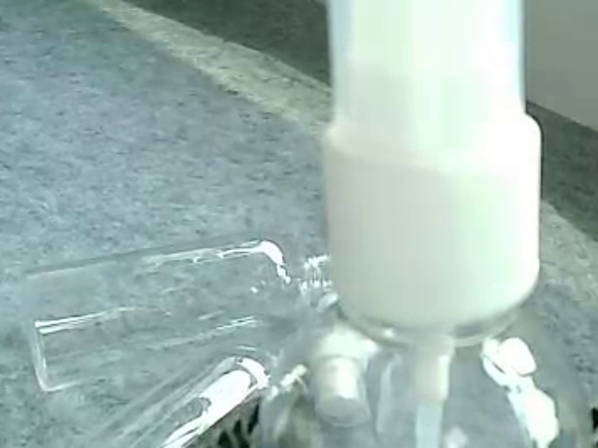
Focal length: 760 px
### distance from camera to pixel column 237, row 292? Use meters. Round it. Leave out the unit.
0.31

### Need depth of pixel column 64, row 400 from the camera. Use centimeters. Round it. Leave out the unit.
26

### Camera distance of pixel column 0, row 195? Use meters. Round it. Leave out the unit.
0.35

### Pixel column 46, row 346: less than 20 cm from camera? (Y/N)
N

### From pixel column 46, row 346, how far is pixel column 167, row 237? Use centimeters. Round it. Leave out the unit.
7

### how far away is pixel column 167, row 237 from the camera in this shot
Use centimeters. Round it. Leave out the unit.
34

